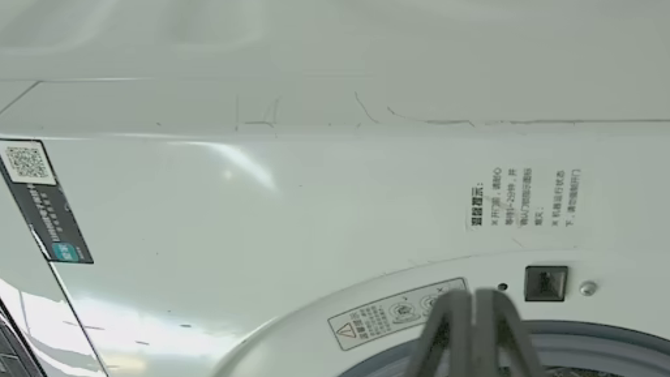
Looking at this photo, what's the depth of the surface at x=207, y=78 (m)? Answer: about 0.32 m
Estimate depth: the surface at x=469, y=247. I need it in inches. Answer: about 11 in
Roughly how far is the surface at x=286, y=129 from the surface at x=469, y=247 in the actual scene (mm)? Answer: about 95 mm
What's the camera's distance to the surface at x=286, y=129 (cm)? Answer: about 28 cm
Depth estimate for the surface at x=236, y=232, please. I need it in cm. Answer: about 31 cm
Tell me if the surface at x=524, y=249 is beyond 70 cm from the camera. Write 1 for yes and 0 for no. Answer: 0
